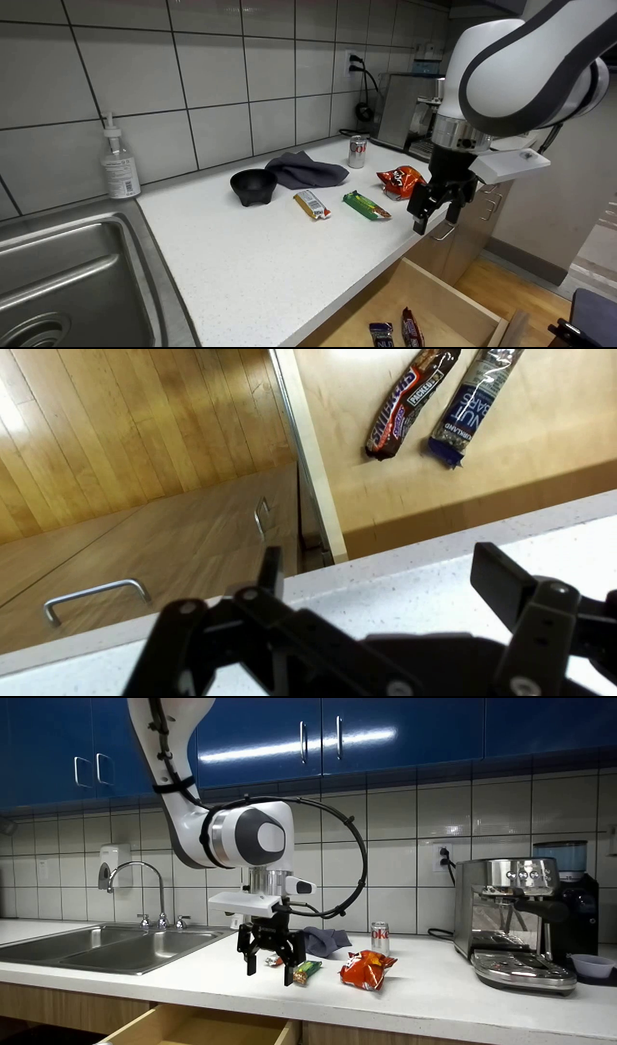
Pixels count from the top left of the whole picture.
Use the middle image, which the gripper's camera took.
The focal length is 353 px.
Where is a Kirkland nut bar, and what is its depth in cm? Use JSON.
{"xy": [472, 407], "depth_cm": 34.3}
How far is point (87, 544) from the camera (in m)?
0.75
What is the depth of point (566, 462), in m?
0.37
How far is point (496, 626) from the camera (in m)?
0.24
